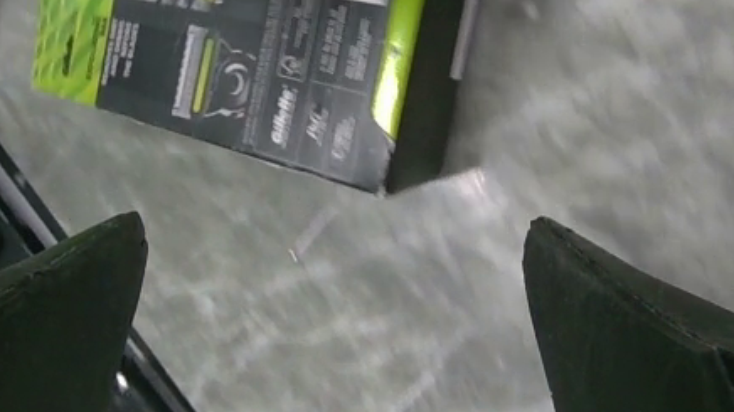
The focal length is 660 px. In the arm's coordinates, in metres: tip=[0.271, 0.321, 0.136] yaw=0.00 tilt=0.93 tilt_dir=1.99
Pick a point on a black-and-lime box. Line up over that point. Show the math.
Black-and-lime box: at (293, 31)
Going straight down, the gripper lands at: (493, 184)
Error right in the picture ≈ -0.054 m
Error up in the picture ≈ 0.056 m
Picture right, in the arm's axes = (cos(yaw), sin(yaw)) = (cos(0.00), sin(0.00)) = (1.000, 0.000)
Picture up, in the arm's axes = (-sin(yaw), cos(yaw)) = (0.000, 1.000)
Move = error right * picture right + error up * picture up = -0.054 * (1.000, 0.000) + 0.056 * (0.000, 1.000) = (-0.054, 0.056) m
Target = tip + move = (0.271, 0.321) + (-0.054, 0.056) = (0.217, 0.377) m
Distance to move = sqrt((-0.054)^2 + 0.056^2) = 0.078 m
Lined up to begin with (within 0.02 m)? 0.078 >= 0.02, so no
